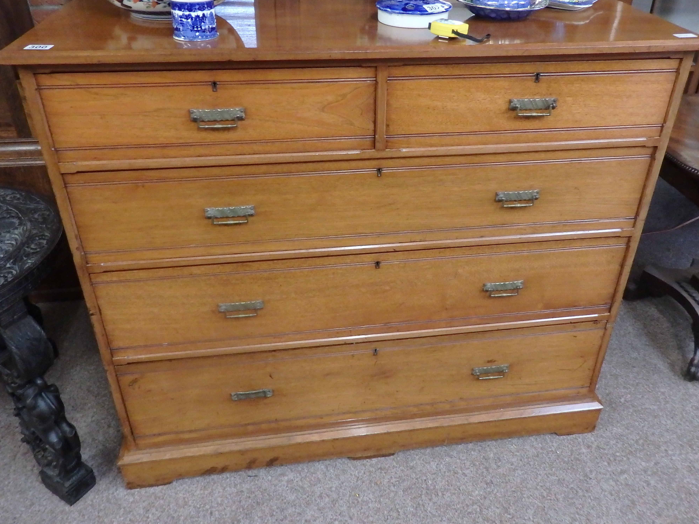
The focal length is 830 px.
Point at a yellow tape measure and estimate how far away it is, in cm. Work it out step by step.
Pixel: (454, 30)
Edges: (430, 25), (490, 38)
Apparent size = sqrt((490 - 430)^2 + (38 - 25)^2) = 61 px
Actual size: about 10.2 cm
Depth = focal length * actual size / apparent size = 830 * 10.2 / 61 = 138.8 cm
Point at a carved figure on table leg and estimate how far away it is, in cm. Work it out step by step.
Pixel: (37, 400)
Edges: (2, 312), (76, 500)
Apparent size = sqrt((76 - 2)^2 + (500 - 312)^2) = 202 px
Actual size: about 37.8 cm
Depth = focal length * actual size / apparent size = 830 * 37.8 / 202 = 155.3 cm
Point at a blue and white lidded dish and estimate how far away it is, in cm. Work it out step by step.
Pixel: (411, 11)
Edges: (376, 11), (452, 8)
Apparent size = sqrt((452 - 376)^2 + (11 - 8)^2) = 76 px
Actual size: about 13.0 cm
Depth = focal length * actual size / apparent size = 830 * 13.0 / 76 = 142.0 cm
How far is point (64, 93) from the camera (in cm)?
128.2
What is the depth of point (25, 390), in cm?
152.0
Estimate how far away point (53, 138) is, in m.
1.307
